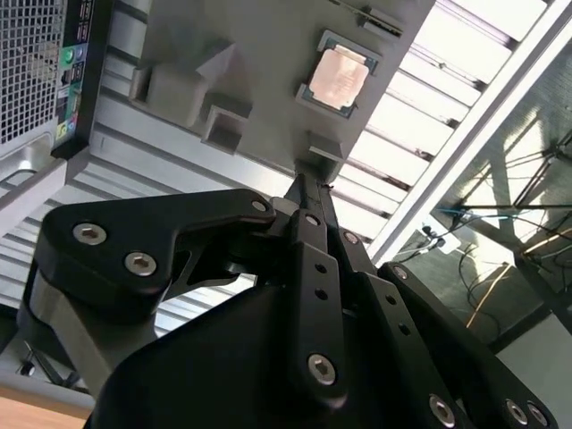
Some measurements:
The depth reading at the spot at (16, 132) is 26.0 cm.
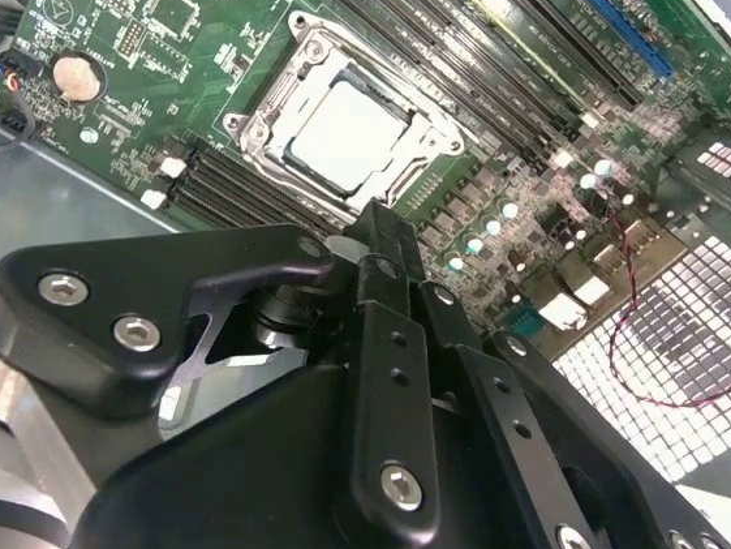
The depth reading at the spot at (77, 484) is 6.2 cm.
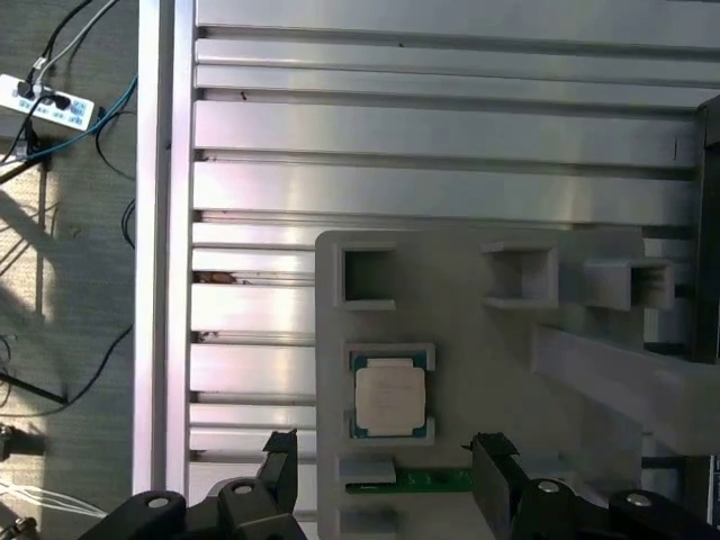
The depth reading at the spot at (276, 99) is 29.2 cm.
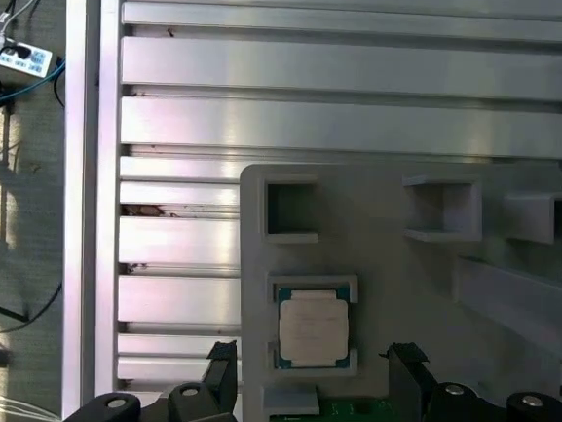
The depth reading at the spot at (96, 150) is 26.2 cm.
